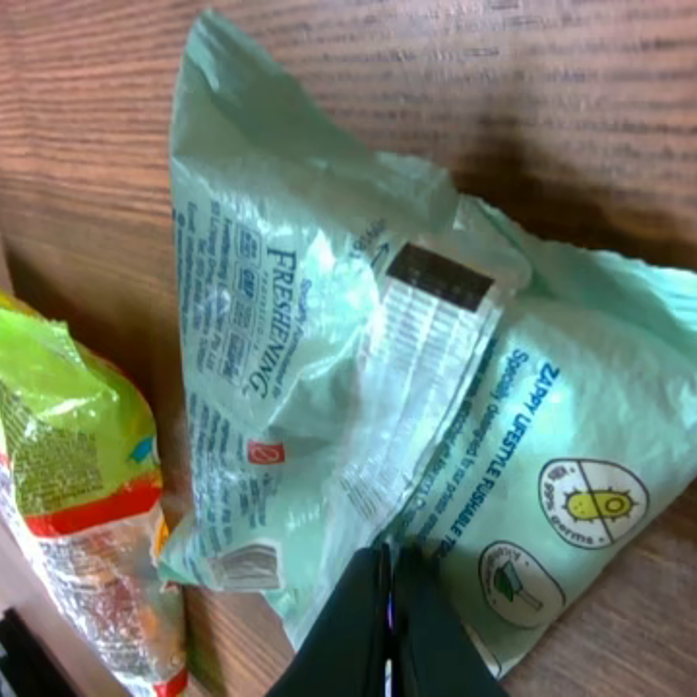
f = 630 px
distance camera the pale teal plastic packet @ (471,388)
~69 mm
distance camera the dark rectangle @ (424,270)
~66 mm
Aligning with the pale teal plastic packet @ (471,388). Lateral correction? Vertical correction?
right 9 mm; up 38 mm
how much to nudge the hand left or right for the dark rectangle @ (424,270)
right 4 mm
